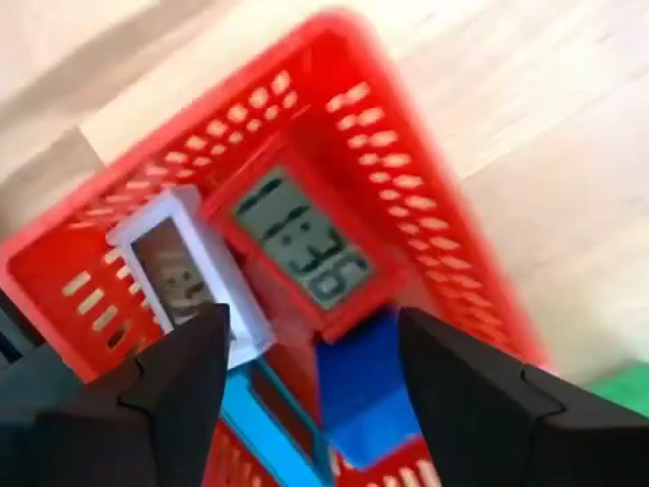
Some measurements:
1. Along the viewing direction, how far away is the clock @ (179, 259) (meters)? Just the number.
0.147
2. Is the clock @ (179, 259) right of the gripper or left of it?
left
